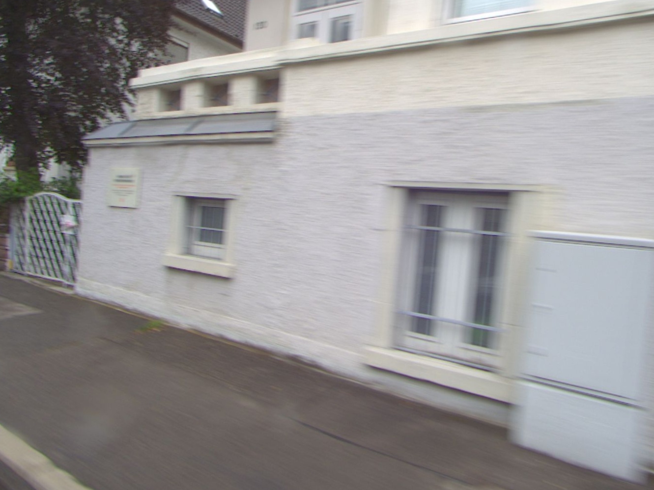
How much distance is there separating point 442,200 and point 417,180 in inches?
11.4

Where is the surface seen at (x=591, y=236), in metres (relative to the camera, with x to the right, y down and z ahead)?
(1.84, -0.06, 3.17)

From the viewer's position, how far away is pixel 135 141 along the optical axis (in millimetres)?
6560

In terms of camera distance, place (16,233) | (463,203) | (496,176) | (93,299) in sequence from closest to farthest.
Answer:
(496,176) → (463,203) → (93,299) → (16,233)

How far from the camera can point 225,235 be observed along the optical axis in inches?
226

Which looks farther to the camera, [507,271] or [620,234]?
[507,271]

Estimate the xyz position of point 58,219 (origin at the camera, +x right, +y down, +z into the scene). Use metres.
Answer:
(-4.12, -0.38, 8.09)

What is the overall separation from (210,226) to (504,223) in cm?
348

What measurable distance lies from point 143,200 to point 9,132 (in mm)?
3765

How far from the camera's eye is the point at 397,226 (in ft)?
13.8

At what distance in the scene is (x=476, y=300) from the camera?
4.12m

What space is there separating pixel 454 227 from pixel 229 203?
2.67 meters

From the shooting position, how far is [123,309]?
6.63 m

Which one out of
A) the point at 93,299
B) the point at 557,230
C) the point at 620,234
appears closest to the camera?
the point at 620,234

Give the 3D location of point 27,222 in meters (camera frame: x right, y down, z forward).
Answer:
(-4.84, -0.35, 8.57)

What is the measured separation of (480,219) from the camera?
3916mm

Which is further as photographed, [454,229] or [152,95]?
[152,95]

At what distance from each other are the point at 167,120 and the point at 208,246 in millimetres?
1691

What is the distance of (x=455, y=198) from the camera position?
4.07m

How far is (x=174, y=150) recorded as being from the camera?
6.13m

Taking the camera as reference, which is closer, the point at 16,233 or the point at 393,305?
the point at 393,305

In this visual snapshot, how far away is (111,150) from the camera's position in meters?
7.03

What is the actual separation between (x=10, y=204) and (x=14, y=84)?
6.26 ft
